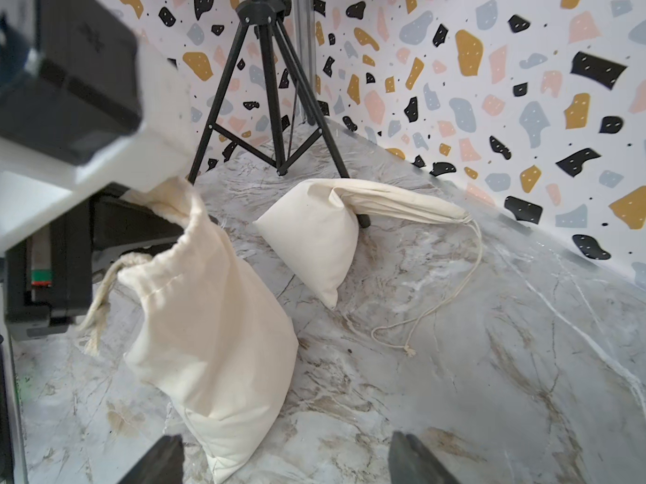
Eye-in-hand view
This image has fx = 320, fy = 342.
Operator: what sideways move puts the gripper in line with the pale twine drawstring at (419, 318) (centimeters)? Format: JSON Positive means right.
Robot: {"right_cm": 16.8}
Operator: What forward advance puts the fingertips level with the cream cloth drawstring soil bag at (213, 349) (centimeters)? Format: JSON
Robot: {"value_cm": 9.8}
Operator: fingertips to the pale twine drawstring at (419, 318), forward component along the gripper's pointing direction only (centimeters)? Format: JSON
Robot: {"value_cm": 28.3}
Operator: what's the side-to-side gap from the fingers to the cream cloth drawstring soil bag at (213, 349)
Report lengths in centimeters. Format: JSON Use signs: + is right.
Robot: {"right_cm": -5.0}
